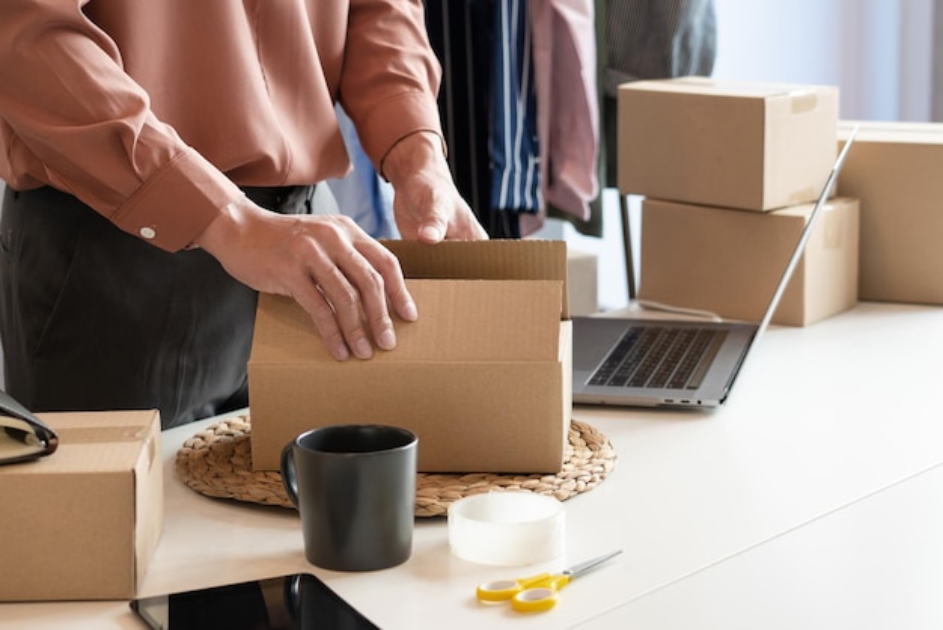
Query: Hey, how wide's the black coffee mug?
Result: 0.08 meters
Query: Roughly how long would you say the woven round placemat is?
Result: 0.33 meters
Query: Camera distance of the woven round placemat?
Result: 1.48 meters
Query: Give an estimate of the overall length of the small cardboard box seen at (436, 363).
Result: 0.24 meters
